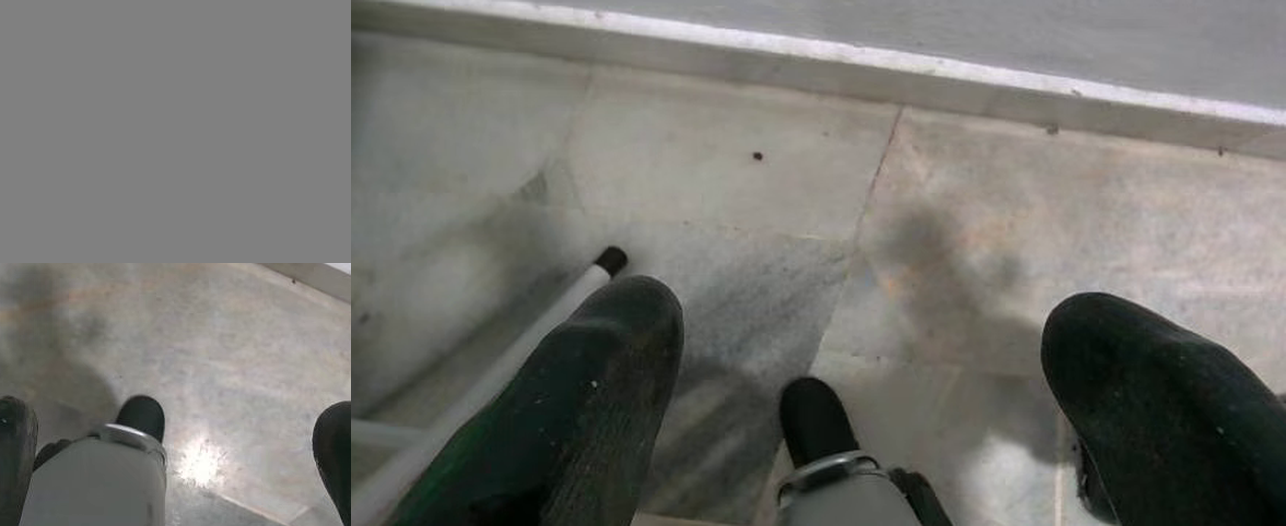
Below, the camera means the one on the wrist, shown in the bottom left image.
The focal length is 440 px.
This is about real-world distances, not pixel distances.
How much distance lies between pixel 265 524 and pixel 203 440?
149mm

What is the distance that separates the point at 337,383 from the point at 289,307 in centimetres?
12.9

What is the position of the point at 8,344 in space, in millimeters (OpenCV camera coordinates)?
(-240, -72, 612)

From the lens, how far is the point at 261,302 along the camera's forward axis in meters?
0.642

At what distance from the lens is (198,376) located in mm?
635

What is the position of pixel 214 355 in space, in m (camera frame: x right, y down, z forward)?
(0.054, -0.056, 0.637)

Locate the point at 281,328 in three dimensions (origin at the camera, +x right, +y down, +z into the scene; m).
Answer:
(0.149, -0.095, 0.645)

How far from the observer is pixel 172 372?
632 mm

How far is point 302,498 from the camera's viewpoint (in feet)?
2.120

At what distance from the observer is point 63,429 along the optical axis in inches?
24.33

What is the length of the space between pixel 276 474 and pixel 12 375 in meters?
0.402

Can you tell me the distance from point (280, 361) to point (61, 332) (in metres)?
0.315

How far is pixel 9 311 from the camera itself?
0.612 metres

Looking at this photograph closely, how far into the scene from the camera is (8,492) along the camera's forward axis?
0.077m

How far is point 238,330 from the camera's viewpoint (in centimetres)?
64.0

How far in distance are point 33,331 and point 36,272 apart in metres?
0.085

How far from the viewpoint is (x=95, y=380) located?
622mm

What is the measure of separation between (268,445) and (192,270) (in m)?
0.273
